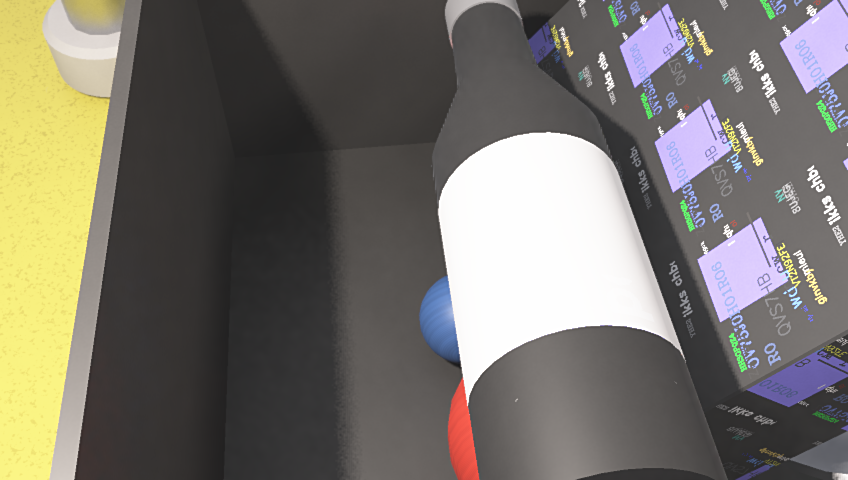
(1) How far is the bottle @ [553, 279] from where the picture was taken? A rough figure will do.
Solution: That's 24 cm.
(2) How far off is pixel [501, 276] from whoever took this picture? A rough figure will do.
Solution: It's roughly 25 cm from the lens.
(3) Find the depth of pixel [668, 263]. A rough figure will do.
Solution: The camera is 31 cm from pixel [668, 263].
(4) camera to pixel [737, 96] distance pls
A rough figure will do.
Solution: Looks like 31 cm.
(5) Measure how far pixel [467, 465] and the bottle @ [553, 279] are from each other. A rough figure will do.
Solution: About 11 cm, straight-line.
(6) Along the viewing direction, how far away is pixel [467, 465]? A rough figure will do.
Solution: Estimated at 32 cm.
